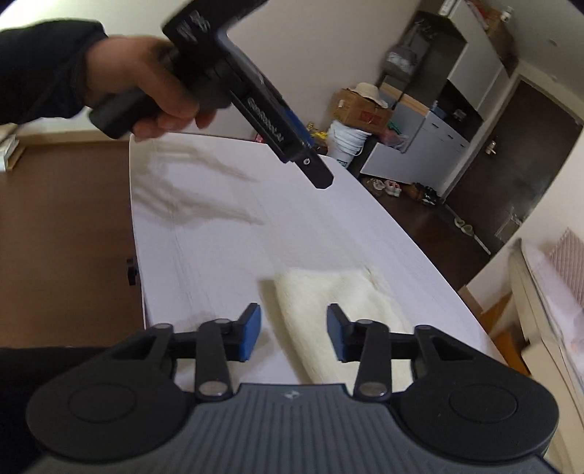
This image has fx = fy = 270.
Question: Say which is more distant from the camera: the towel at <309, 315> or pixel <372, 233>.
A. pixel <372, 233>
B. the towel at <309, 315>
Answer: A

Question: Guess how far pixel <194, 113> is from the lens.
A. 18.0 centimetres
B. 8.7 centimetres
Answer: A

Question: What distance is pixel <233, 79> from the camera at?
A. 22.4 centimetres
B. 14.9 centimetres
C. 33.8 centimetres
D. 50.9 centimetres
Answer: B

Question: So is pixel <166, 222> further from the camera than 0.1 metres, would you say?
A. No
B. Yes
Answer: B

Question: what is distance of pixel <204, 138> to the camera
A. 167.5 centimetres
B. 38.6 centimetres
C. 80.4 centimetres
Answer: B

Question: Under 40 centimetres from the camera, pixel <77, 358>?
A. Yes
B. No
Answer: A

